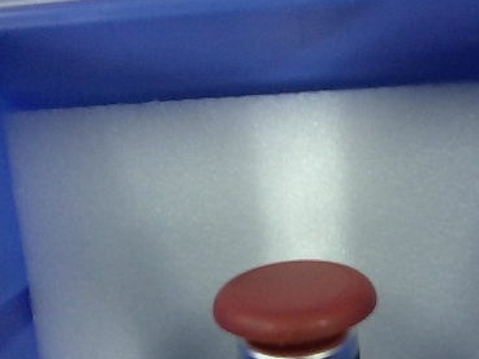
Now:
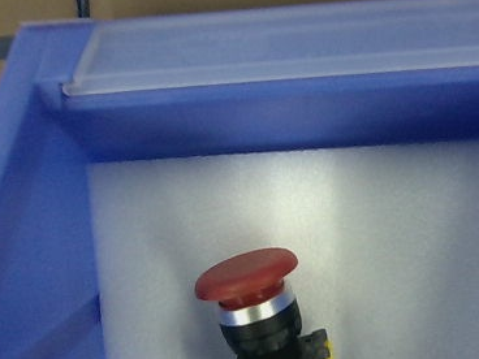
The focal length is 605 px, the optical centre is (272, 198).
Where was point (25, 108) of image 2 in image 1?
out of view
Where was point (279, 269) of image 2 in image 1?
moved
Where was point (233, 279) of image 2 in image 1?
moved
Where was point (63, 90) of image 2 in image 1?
out of view
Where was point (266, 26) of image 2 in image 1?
out of view
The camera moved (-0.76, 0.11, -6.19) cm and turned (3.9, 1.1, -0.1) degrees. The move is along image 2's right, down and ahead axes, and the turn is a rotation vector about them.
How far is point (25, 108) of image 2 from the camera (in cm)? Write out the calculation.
Same point in image 1: out of view, so can't triangulate
Depth by eye ≈ 18.8 cm
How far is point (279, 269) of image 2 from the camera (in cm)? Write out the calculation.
Same point in image 1: it moved, so can't triangulate
Depth by eye ≈ 21.1 cm
